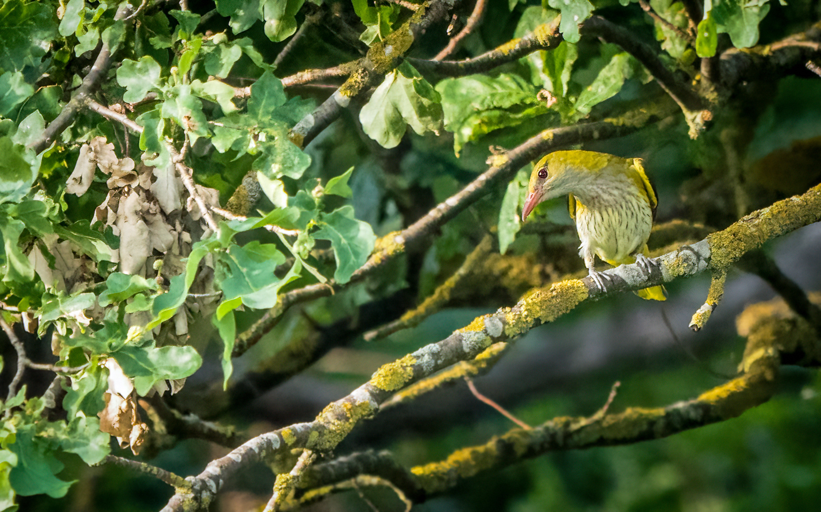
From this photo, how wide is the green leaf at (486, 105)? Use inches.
About 1.6in

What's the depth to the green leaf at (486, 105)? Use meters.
About 0.494m

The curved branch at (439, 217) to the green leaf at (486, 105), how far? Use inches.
About 3.4in

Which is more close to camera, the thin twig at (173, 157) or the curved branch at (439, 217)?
The thin twig

